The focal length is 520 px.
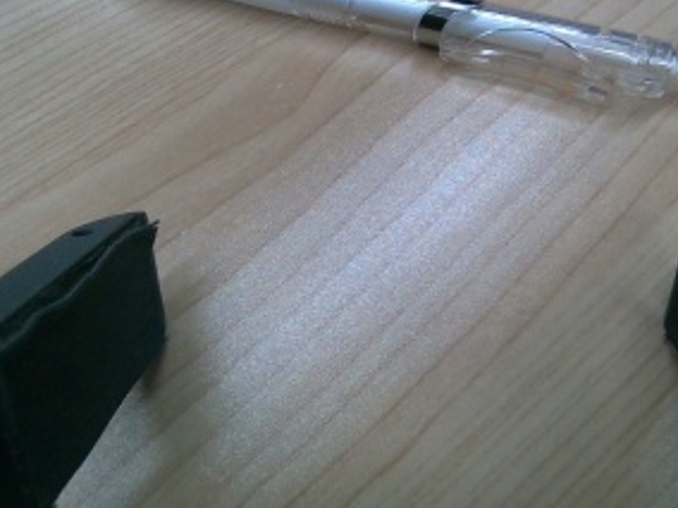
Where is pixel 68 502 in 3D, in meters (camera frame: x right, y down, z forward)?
(-0.044, 0.041, 0.089)

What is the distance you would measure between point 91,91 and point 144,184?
0.029m

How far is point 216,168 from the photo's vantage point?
0.363ft

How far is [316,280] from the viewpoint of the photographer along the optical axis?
100 millimetres

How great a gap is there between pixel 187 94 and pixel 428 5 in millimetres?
57

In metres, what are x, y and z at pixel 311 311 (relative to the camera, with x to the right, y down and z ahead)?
(-0.005, 0.011, 0.098)

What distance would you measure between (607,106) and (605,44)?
0.044 ft

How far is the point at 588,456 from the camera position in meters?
0.085

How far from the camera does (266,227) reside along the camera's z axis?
0.105m

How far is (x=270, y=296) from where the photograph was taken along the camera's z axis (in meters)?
0.099

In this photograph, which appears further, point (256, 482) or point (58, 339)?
point (256, 482)

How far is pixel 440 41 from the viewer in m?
0.113

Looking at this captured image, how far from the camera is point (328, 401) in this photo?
0.092m

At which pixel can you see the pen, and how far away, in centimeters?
(414, 20), 11.3 centimeters

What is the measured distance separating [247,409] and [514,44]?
0.092 metres

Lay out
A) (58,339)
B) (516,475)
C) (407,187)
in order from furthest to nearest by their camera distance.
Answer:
(407,187) > (516,475) > (58,339)

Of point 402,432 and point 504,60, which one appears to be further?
point 504,60

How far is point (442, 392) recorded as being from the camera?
9.1 centimetres
